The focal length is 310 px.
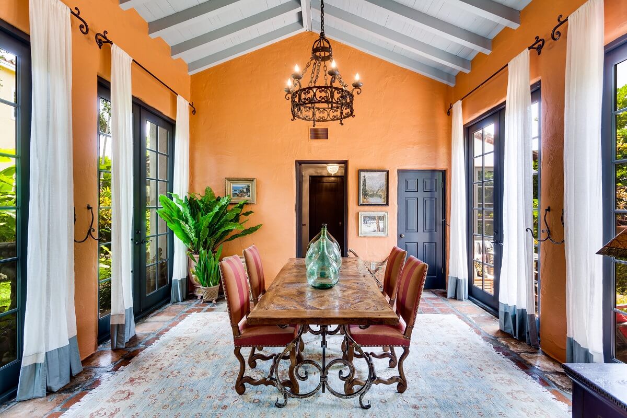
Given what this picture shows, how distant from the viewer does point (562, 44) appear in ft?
8.48

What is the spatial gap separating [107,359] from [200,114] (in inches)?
141

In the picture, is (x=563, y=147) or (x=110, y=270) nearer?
(x=563, y=147)

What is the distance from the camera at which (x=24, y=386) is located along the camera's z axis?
6.72 ft

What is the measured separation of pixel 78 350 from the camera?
2.39m

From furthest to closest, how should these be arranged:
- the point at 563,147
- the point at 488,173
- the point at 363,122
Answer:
the point at 363,122, the point at 488,173, the point at 563,147

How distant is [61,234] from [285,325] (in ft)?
5.77

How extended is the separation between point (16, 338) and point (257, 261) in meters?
1.79

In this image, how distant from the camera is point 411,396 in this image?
2.12 meters

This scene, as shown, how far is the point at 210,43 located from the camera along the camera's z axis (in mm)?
4242

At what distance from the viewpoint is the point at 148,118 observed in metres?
3.81

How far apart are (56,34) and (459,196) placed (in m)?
4.62

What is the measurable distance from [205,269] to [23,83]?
2.79 meters

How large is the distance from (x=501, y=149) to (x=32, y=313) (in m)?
4.69

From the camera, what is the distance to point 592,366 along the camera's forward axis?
3.74 ft

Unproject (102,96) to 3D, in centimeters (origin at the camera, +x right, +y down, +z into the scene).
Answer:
(-206, -110, 299)

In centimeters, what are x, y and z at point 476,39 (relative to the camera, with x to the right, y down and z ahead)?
(199, -206, 373)

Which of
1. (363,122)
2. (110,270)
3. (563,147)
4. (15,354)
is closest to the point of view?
(15,354)

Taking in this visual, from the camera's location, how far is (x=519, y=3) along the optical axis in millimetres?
3070

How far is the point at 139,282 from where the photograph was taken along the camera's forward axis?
3619 mm

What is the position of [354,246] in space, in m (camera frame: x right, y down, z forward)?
(0.65, 0.60, 4.90)

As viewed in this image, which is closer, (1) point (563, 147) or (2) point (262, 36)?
(1) point (563, 147)

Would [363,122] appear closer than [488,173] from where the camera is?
No
